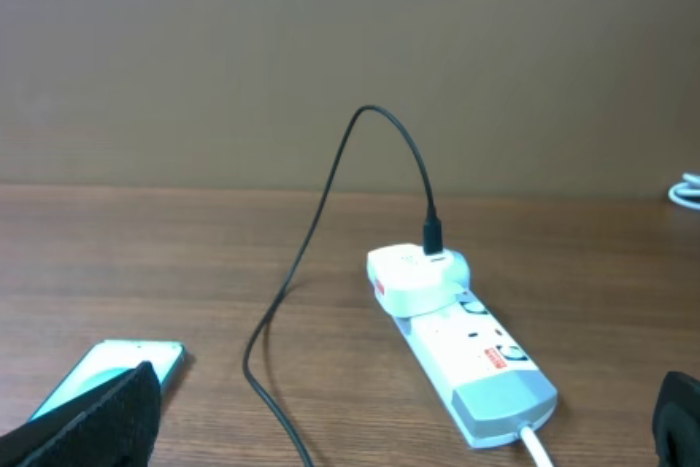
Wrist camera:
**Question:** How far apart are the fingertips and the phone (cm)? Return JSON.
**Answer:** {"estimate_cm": 34}

